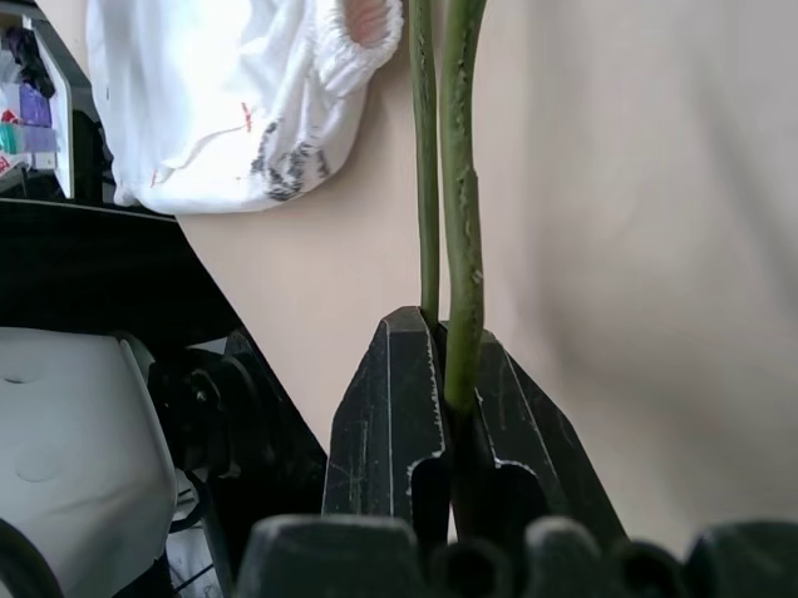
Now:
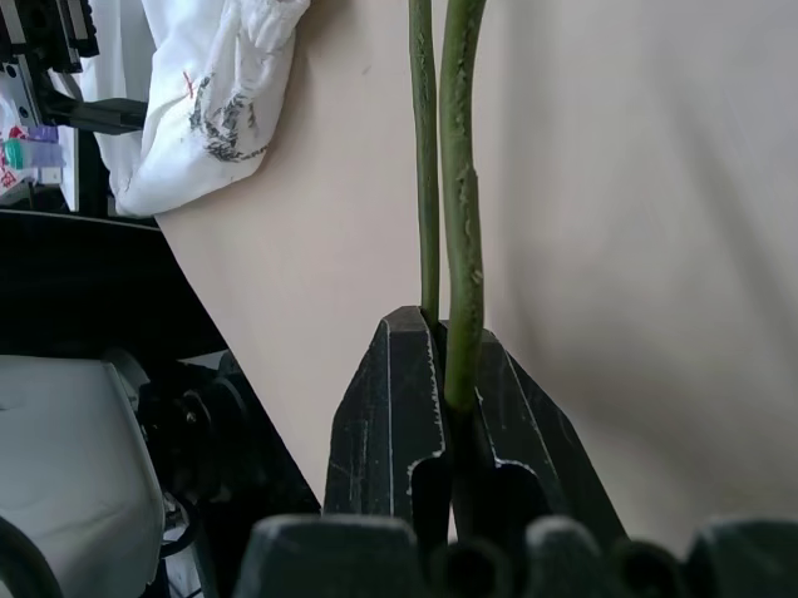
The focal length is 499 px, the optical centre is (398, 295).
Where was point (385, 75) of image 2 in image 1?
out of view
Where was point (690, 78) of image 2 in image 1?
out of view
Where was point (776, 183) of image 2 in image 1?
out of view
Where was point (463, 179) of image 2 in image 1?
on the gripper
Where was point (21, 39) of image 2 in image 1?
out of view
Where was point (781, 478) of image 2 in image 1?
out of view
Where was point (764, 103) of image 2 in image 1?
out of view
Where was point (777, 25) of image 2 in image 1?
out of view
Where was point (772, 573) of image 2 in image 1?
on the gripper
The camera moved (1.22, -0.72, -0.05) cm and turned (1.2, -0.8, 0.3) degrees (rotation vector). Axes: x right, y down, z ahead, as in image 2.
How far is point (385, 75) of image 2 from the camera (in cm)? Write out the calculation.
In image 1: out of view, so can't triangulate
Depth by eye: about 13.8 cm
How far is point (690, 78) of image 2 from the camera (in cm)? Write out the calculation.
In image 1: out of view, so can't triangulate
Depth by eye: about 8.4 cm
